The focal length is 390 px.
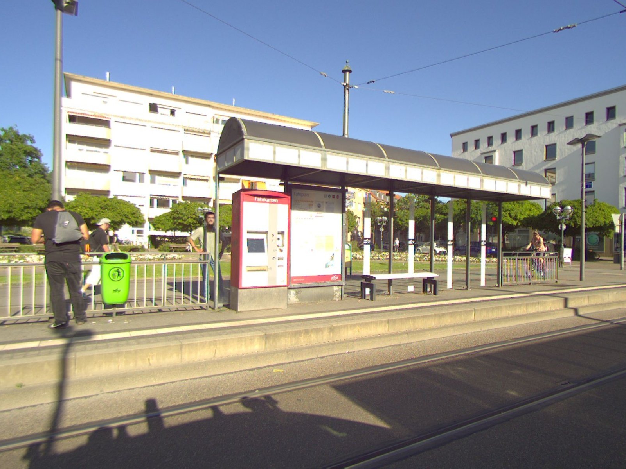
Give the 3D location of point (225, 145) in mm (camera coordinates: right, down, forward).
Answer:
(-1339, -1317, 5925)

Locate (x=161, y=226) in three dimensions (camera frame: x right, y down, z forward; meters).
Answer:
(-15.66, -0.85, 39.97)

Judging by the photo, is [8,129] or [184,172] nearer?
[184,172]

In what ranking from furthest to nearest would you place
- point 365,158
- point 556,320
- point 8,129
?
1. point 8,129
2. point 556,320
3. point 365,158

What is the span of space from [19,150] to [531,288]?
7530cm

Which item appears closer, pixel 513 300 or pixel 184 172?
pixel 513 300

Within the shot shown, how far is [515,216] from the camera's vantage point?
40.3 m

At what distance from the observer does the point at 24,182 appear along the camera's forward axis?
28264mm

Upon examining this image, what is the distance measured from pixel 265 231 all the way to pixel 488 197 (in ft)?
22.5

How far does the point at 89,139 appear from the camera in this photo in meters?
43.7

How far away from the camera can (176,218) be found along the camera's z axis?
111 ft

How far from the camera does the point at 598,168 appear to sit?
1702 inches

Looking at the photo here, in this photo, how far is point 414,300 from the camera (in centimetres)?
723

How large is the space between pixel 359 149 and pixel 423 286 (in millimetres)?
3946

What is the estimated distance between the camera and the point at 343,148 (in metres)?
6.28

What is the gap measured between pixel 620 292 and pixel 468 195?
4618mm

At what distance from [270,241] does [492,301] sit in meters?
4.25

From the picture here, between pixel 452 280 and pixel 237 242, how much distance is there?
792cm

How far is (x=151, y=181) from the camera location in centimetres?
4702

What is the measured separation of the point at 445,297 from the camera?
25.1ft

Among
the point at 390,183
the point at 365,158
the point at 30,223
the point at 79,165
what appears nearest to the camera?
the point at 30,223

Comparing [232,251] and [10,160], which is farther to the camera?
[10,160]

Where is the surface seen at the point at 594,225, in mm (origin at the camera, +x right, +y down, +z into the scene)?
(25968, -794, 35435)
